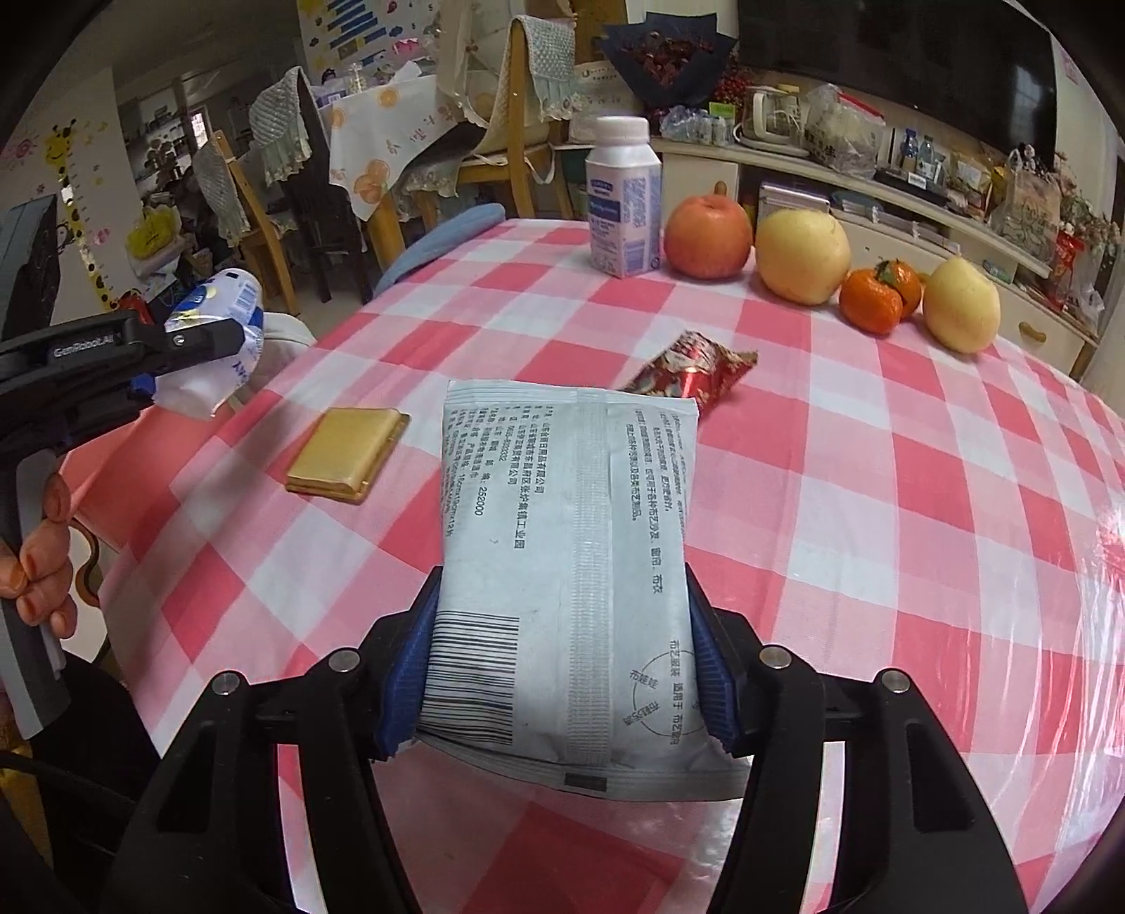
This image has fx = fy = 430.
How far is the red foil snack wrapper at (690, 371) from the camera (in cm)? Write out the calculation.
True size ≈ 3.7 cm
Endpoints: (667, 348), (718, 400)
Apparent size = √((718 − 667)² + (400 − 348)²) = 73 px
Depth = focal length × true size / apparent size = 430 × 3.7 / 73 = 21.8 cm
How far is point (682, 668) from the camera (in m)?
0.09
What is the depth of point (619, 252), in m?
0.32
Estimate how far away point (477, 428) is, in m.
0.13
